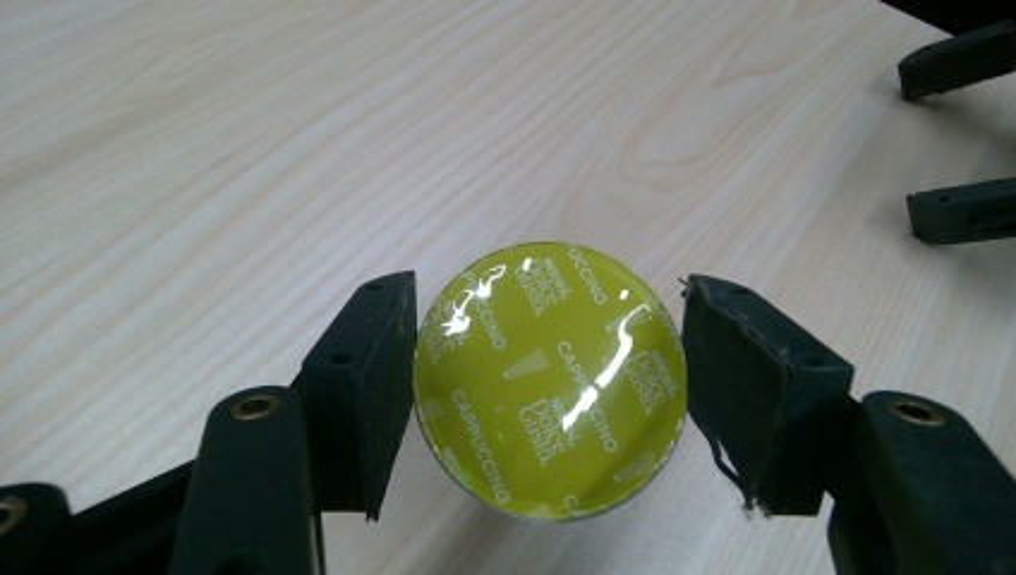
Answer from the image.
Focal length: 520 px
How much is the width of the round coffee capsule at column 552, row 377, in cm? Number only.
4.9
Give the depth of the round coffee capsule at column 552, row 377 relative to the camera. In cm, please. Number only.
9.3
